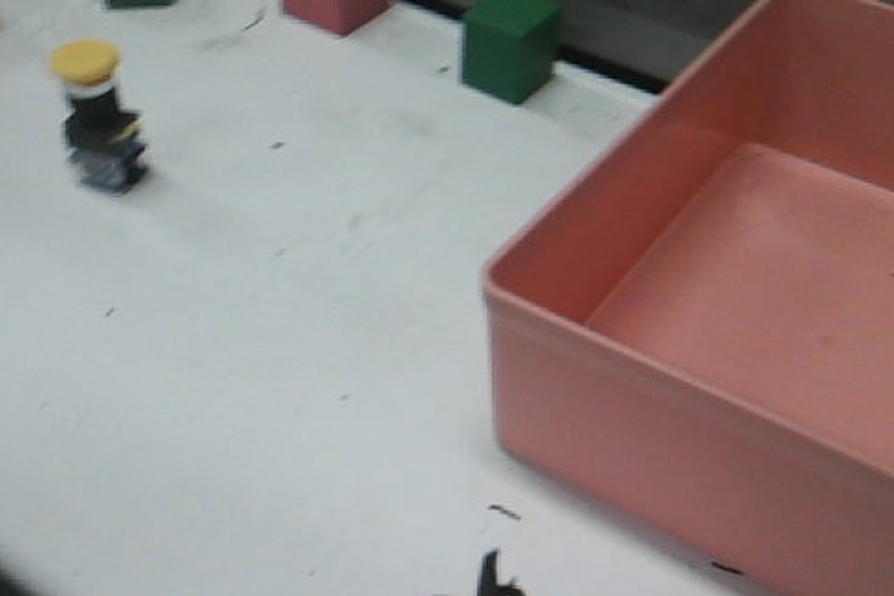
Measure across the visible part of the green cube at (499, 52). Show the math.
True size ≈ 6.2 cm
Opposite edges: (463, 52), (556, 52)
Size in the image = 556 − 463 = 93 px
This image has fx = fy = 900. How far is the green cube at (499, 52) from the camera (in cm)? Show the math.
Depth = focal length × true size ÷ size in the image = 900 × 6.2 ÷ 93 = 60.0 cm
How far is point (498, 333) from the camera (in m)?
0.359
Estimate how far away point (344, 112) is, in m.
0.602
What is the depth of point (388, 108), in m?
0.606
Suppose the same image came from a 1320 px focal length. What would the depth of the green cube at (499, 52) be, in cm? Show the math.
Depth = focal length × true size ÷ size in the image = 1320 × 6.2 ÷ 93 = 88.0 cm
